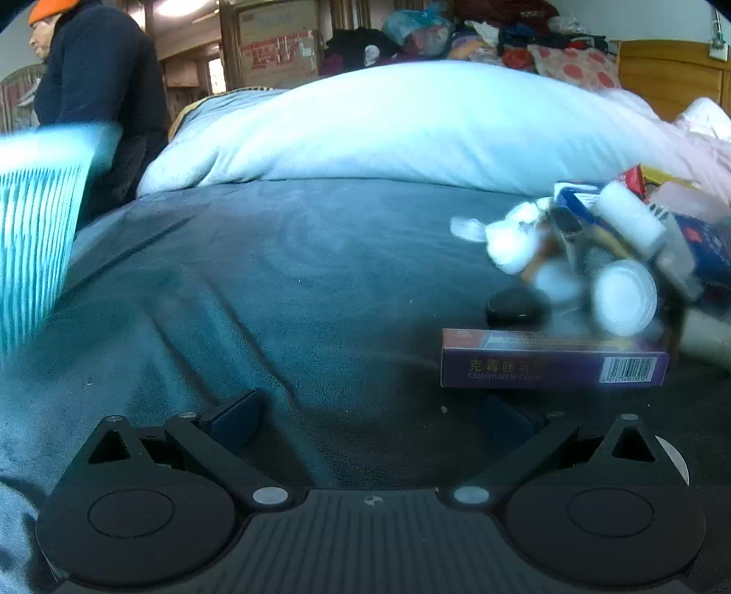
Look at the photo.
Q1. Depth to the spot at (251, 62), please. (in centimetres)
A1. 139.0 centimetres

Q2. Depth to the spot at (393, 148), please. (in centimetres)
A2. 45.3 centimetres

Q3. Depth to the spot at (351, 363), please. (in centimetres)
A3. 16.8 centimetres

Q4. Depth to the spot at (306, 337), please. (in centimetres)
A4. 18.7 centimetres

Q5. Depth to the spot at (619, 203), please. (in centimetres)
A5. 16.2 centimetres

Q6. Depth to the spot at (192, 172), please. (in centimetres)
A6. 60.2 centimetres

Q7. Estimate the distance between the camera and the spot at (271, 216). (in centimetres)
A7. 37.5 centimetres

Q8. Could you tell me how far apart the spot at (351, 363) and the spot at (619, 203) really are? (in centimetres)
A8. 18.6 centimetres

